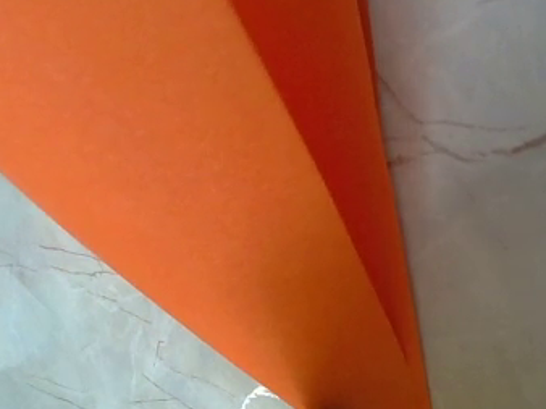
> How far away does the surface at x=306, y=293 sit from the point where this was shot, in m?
0.077
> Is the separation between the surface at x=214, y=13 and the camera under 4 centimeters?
nope
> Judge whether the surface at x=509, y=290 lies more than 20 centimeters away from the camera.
nope
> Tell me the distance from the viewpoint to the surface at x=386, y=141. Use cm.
6.8
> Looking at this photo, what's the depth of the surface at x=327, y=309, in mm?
76
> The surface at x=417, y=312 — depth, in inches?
2.9
